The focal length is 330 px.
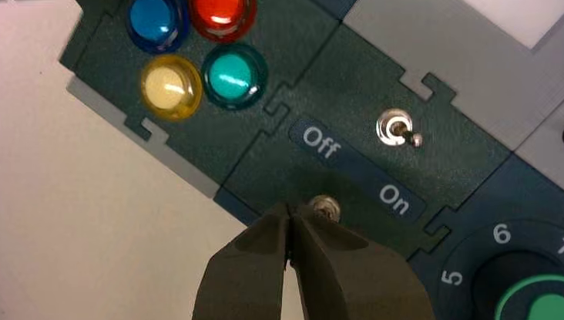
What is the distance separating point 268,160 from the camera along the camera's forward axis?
0.555 feet

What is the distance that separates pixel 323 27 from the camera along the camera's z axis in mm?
153

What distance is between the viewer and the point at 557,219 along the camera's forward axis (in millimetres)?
161

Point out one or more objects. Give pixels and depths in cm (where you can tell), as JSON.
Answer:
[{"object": "bottom switch", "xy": [324, 207]}, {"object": "green knob", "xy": [552, 310], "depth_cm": 14.8}]

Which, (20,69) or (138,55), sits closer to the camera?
(138,55)

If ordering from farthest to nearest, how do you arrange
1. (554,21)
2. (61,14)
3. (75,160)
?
(75,160) → (61,14) → (554,21)

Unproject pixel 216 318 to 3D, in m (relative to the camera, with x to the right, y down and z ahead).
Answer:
(-0.014, 0.034, 0.069)

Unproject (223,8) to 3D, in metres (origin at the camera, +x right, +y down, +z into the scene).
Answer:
(-0.027, -0.070, 0.148)

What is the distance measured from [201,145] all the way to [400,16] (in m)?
0.11

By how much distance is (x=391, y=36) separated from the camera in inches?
5.97

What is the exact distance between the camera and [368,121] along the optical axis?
16.0cm

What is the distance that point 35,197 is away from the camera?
0.29 m

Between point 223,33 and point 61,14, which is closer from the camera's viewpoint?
point 223,33

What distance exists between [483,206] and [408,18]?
0.318ft

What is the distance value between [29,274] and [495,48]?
1.338 feet

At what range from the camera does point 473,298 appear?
0.17 metres

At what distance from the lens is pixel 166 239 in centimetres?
28.4
